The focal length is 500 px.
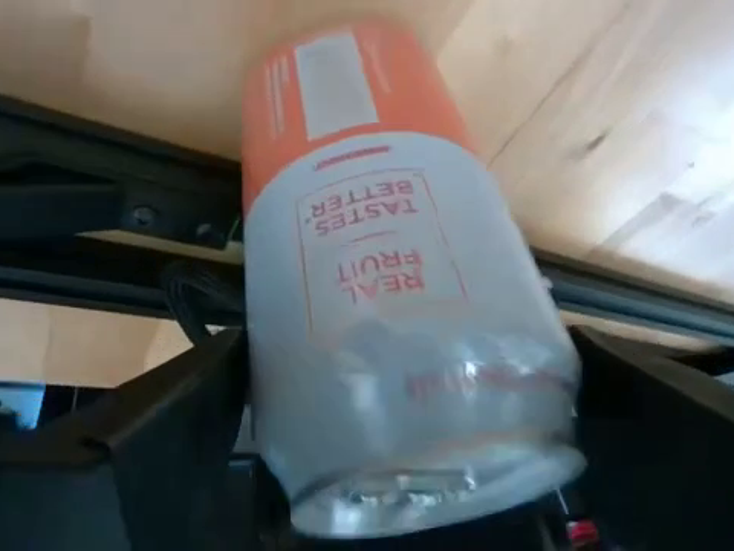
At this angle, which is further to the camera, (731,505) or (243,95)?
(243,95)

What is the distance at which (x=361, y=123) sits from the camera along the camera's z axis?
10.9 centimetres

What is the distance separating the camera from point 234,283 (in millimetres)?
209

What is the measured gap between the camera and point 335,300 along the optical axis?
0.087 meters

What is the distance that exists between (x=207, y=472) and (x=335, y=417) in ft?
0.085

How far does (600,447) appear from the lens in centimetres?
9.9

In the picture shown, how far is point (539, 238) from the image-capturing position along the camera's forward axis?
0.807ft

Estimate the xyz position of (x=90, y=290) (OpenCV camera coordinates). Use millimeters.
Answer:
(-109, 6, 193)

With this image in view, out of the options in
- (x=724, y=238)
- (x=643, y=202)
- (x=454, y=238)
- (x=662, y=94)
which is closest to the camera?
(x=454, y=238)

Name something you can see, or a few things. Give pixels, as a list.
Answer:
- orange band (361, 107)

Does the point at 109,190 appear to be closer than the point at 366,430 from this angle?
No

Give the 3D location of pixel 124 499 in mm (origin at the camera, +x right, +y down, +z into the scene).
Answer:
(-30, 28, 60)

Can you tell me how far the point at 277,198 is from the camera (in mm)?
106

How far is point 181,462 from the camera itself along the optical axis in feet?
0.245

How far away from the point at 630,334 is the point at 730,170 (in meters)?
0.133

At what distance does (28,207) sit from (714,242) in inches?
12.69

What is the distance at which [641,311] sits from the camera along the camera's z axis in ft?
0.955

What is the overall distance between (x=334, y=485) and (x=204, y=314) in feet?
0.464
